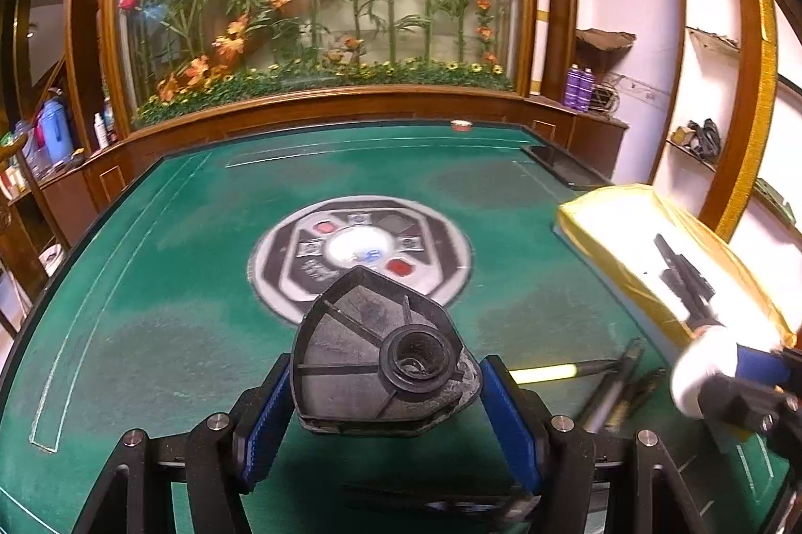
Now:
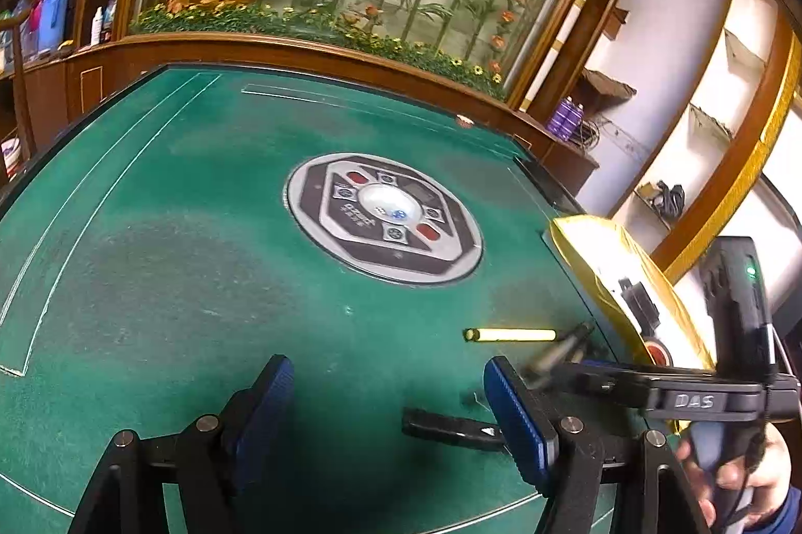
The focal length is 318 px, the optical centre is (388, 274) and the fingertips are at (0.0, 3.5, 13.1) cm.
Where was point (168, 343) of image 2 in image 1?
[149, 423]
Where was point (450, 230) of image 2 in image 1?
[428, 258]
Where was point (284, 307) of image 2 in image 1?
[238, 383]
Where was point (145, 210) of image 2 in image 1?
[136, 307]
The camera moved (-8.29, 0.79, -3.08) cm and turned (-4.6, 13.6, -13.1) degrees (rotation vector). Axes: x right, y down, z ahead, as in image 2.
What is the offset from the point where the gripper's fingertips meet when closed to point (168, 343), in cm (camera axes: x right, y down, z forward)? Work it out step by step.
Same point in image 1: (149, 423)
Lens distortion: too large to triangulate
Depth ≈ 13.8 cm
Right of the camera ≈ -11.8 cm
Down from the camera ≈ 3.7 cm
Offset = (right, down, depth) - fingertips = (-11.8, 3.7, 13.8) - (0.0, 3.5, 13.1) = (-11.8, 0.2, 0.7) cm
Between the fingers? no
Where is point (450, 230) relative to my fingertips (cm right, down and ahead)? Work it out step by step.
Same point in image 1: (428, 258)
Lens distortion: small
Without the rotation = (428, 258) rotated by (4.6, -13.6, 13.1) degrees = (358, 233)
Disparity in x = 358 - 450 = -92 px
Pixels from centre = 358 - 388 = -30 px
Depth = (focal length * move right - pixels from centre * move ahead) / disparity = (318 * (-8.29) - (-30) * (-3.08)) / (-92) = (-2636.22 - 92.4) / (-92) = -2728.62 / (-92) = 29.7 cm
Right of the camera = (x - centre x) * depth / focal length = (450 - 388) * 29.7 / 318 = 5.8 cm
Down from the camera = (y - centre y) * depth / focal length = (230 - 274) * 29.7 / 318 = -4.1 cm
Offset = (right, down, depth) - fingertips = (5.8, -4.1, 29.7) - (0.0, 3.5, 13.1) = (5.8, -7.6, 16.6) cm
Between the fingers? no
